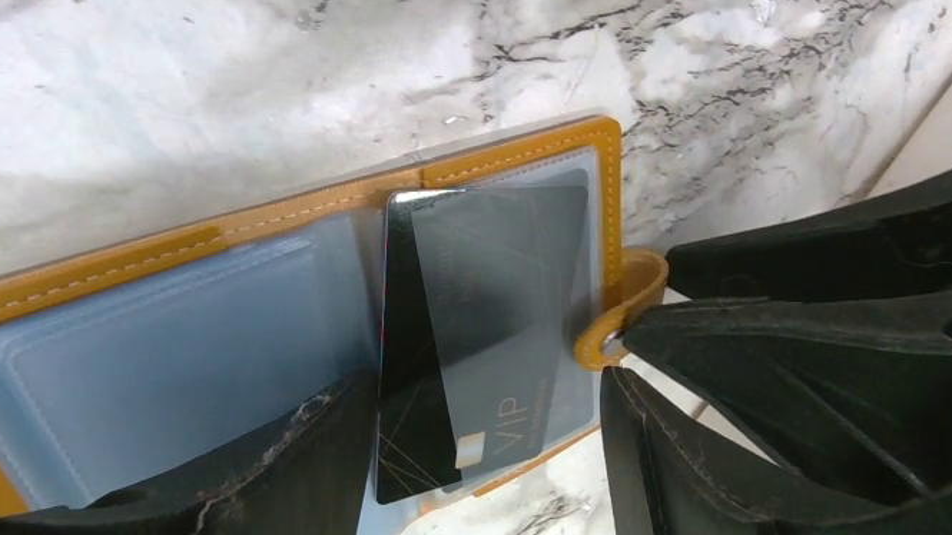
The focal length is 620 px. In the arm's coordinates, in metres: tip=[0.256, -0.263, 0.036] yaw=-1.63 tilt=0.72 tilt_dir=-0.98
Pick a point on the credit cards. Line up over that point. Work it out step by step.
Credit cards: at (481, 324)
Where the gripper would land: (463, 356)
Offset right in the picture ≈ 0.006 m
Offset up in the picture ≈ 0.007 m
Picture right, in the arm's axes = (cos(yaw), sin(yaw)) = (cos(-1.63), sin(-1.63)) = (-0.059, -0.998)
Picture up, in the arm's axes = (-sin(yaw), cos(yaw)) = (0.998, -0.059)
Move = offset right × picture right + offset up × picture up = 0.006 × (-0.059, -0.998) + 0.007 × (0.998, -0.059) = (0.007, -0.006) m
Target = tip + move = (0.256, -0.263) + (0.007, -0.006) = (0.263, -0.269) m
Length of the move = √(0.007² + (-0.006)²) = 0.009 m
Already lined up (within 0.02 m)? 0.009 < 0.02, so yes
